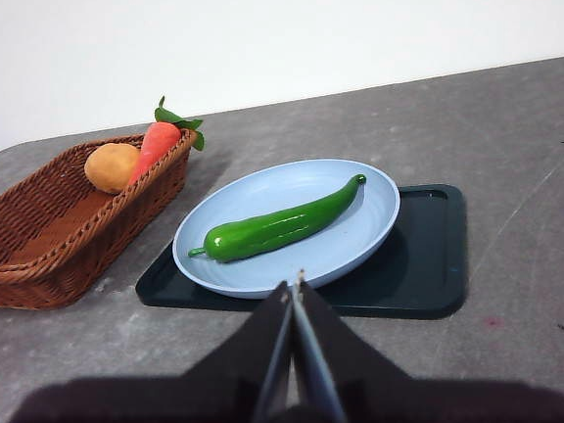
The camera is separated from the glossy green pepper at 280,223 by 0.369 m.
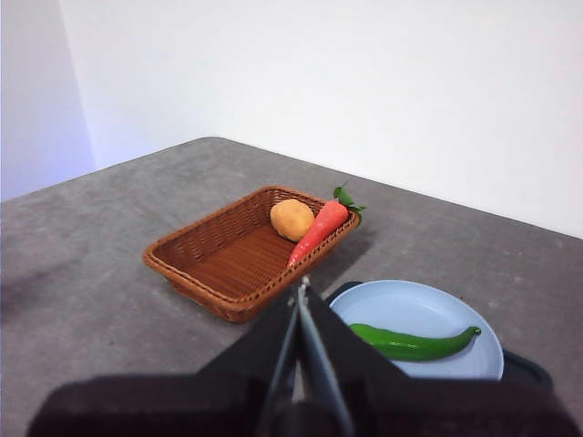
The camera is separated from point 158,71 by 1.137 m.
